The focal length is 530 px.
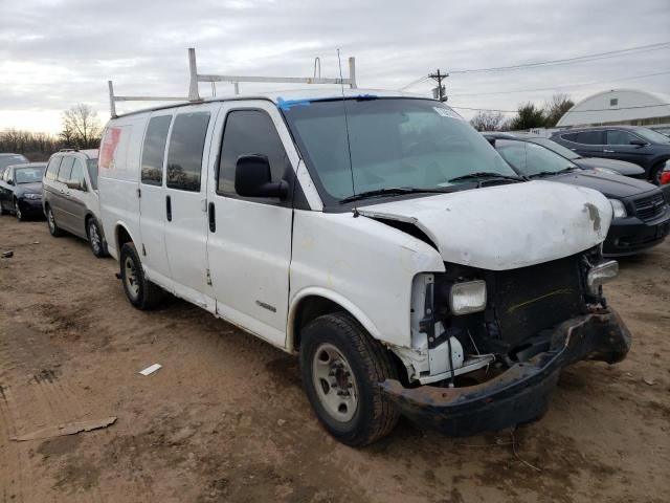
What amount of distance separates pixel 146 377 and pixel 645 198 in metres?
6.31

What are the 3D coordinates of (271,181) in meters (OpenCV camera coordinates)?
(-0.42, -0.46, 3.50)

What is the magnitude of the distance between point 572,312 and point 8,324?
5.91m

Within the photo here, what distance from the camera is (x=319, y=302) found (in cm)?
349

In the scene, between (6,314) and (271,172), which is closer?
(271,172)

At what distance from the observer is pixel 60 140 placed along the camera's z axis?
53469 millimetres

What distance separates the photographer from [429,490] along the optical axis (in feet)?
9.67

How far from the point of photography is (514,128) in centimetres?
4694

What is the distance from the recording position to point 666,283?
6359 mm

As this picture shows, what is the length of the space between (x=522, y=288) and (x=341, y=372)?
1.21 metres

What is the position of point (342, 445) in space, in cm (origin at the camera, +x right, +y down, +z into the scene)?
(5, 123, 336)

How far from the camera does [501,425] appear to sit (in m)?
2.66

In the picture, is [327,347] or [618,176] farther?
[618,176]

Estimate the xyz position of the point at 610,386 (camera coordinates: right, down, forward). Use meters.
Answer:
(2.05, 1.00, 3.96)

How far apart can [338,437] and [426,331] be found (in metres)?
1.08

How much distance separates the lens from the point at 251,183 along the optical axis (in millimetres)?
3297

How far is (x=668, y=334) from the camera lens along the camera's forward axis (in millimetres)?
4824

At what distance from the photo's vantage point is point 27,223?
1469 cm

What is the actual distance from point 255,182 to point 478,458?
84.9 inches

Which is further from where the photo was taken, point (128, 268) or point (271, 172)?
point (128, 268)

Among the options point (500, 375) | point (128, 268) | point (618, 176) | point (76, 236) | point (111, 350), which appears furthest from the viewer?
point (76, 236)

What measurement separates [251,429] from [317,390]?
575 mm

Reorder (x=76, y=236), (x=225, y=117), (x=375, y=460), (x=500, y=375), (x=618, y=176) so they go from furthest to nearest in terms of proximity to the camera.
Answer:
(x=76, y=236) → (x=618, y=176) → (x=225, y=117) → (x=375, y=460) → (x=500, y=375)
